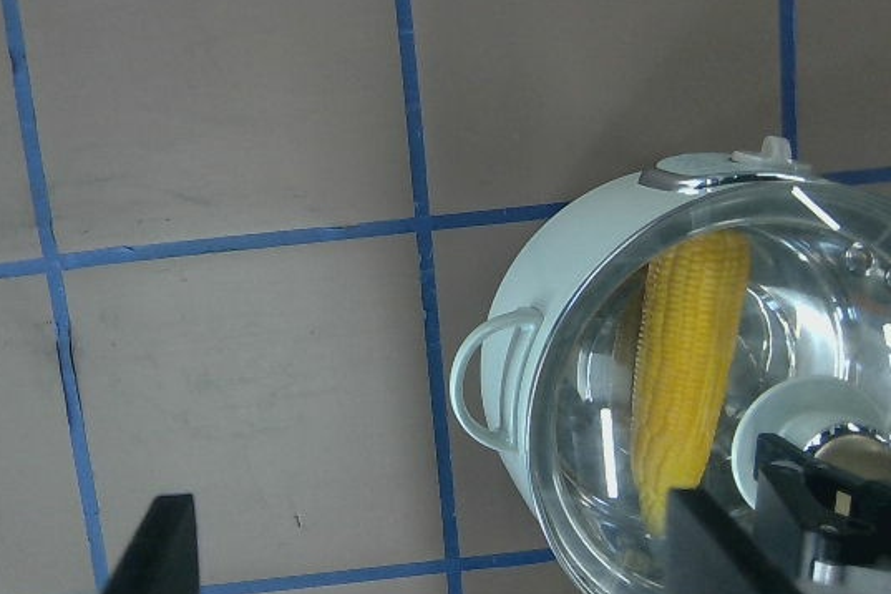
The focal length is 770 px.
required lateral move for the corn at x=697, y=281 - Right.
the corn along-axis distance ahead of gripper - 251 mm.
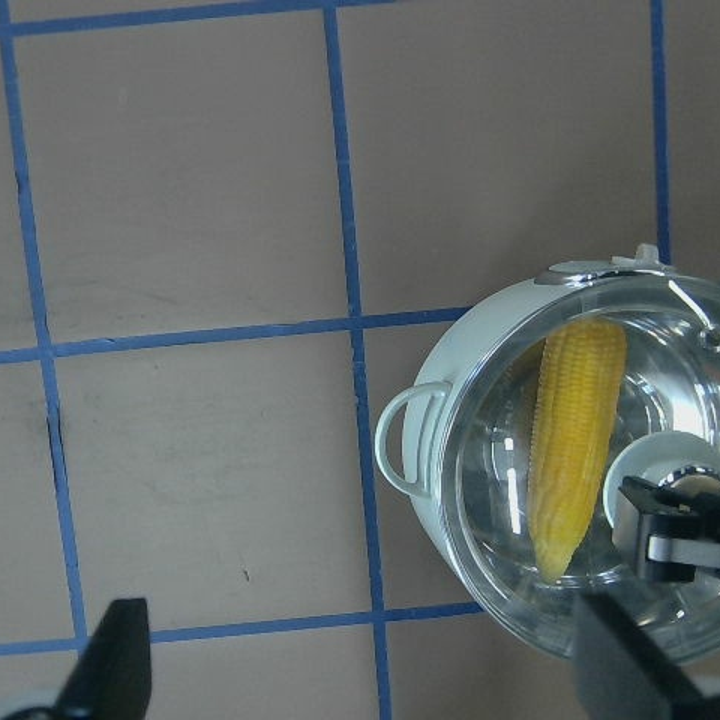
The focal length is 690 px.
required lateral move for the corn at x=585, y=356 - Right.
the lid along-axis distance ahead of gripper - 315 mm.
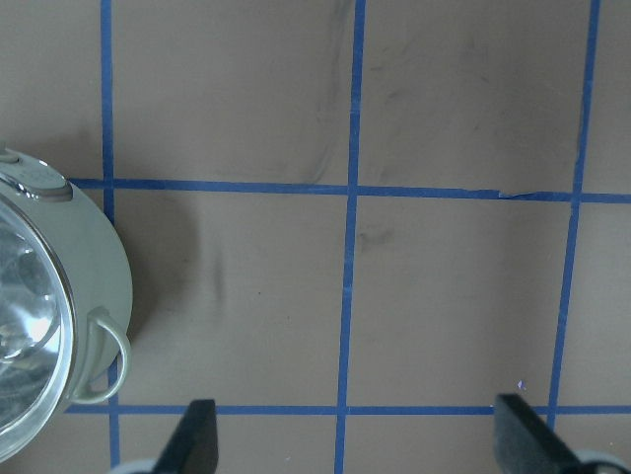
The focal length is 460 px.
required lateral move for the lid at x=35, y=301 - Left.
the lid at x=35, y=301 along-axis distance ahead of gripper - 267 mm.
